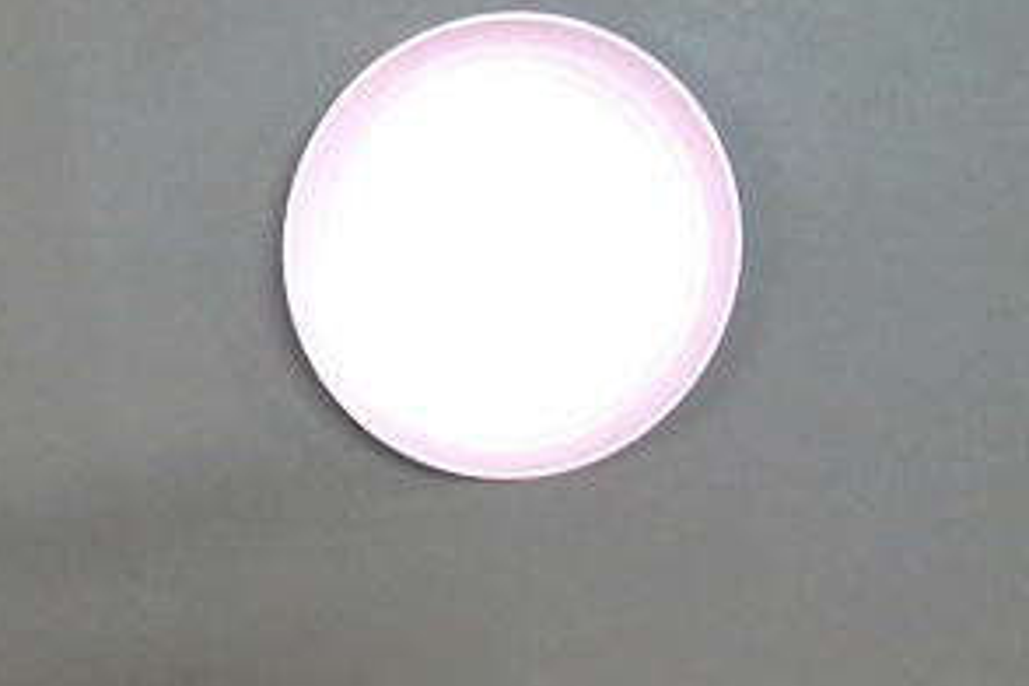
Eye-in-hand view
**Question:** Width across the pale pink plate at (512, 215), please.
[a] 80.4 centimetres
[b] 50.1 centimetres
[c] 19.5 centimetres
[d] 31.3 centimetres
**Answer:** [c]

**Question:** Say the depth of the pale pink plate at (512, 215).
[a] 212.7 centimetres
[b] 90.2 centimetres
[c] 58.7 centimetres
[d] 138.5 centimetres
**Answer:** [c]

